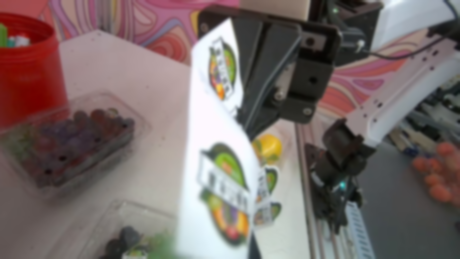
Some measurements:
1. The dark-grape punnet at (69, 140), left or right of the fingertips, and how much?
Left by 23.4 centimetres
